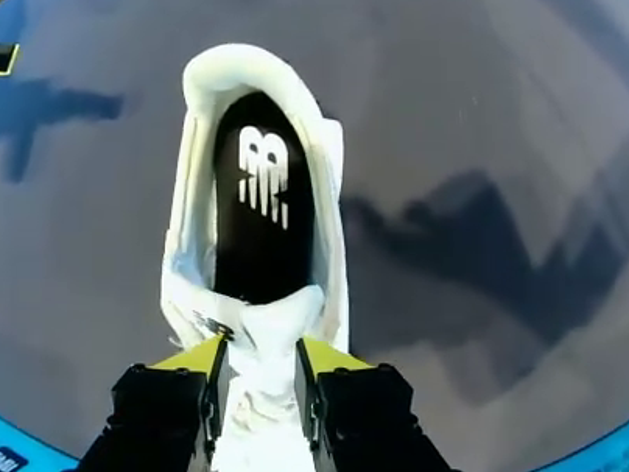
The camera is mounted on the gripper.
Question: Find the distance between point (450, 137) and point (161, 95).
(1) 0.134 m
(2) 0.077 m
(3) 0.398 m
(4) 0.231 m
Answer: (4)

Question: Point (347, 183) is how far from the camera?
(1) 0.615 m
(2) 1.012 m
(3) 0.228 m
(4) 0.374 m
Answer: (3)

Question: Pick the farther one: point (24, 134) or point (221, 259).
(1) point (24, 134)
(2) point (221, 259)
Answer: (1)

Question: Calculate the distance from point (24, 134) to point (347, 183).
(1) 0.168 m
(2) 0.332 m
Answer: (2)

Question: how far away is point (161, 95) from the camera in this shot
(1) 0.414 m
(2) 0.229 m
Answer: (2)

